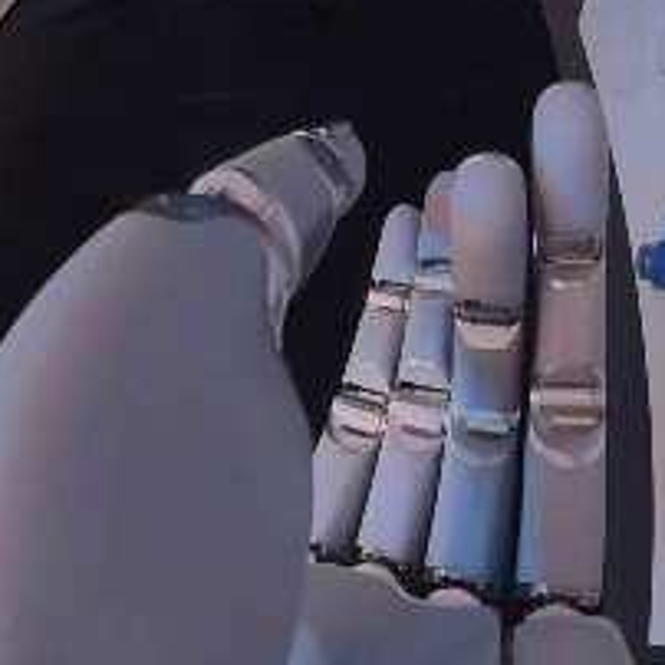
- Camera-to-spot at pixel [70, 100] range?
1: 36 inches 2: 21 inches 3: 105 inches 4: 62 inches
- 1
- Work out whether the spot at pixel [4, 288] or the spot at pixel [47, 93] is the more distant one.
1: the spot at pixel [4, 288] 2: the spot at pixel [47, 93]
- 2
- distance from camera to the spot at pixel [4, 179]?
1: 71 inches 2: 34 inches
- 2
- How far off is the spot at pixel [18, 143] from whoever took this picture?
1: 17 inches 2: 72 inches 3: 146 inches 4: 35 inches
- 4
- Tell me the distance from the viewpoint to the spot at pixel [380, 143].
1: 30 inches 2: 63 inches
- 1
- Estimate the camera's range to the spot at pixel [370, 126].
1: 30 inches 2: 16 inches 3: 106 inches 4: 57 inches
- 1
